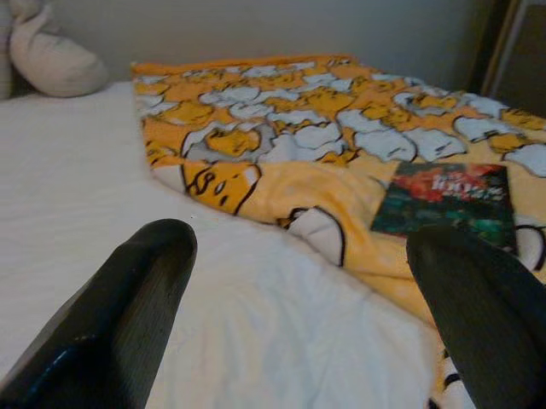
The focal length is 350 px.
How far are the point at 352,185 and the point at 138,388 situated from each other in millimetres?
407

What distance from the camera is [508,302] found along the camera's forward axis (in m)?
0.063

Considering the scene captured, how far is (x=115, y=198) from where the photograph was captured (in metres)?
0.485

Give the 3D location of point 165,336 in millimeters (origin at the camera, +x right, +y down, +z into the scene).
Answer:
(-27, 32, 84)

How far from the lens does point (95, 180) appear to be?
531 millimetres

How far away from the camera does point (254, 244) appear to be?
39.8 centimetres

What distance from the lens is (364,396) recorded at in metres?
0.256

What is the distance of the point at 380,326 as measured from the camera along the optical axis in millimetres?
303

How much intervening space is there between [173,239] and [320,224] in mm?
305

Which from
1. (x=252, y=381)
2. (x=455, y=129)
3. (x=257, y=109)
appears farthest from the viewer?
(x=257, y=109)

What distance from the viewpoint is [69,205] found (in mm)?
473

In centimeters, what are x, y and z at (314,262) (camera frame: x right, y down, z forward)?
(4.1, 6.0, 36.8)

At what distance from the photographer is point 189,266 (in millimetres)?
100

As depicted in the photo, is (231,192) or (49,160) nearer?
(231,192)

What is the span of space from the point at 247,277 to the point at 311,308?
74 millimetres

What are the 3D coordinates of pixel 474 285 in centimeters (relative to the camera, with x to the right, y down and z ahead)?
(4.2, 1.7, 7.2)

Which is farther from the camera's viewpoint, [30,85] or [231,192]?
[30,85]

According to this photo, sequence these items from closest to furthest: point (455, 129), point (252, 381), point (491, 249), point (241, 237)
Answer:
point (491, 249) → point (252, 381) → point (241, 237) → point (455, 129)

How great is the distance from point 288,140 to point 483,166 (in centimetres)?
30.9

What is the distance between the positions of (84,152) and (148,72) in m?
0.544

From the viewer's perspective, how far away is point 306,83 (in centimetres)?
96.6

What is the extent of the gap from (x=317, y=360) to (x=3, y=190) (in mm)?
516

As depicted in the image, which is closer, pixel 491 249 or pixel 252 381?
pixel 491 249
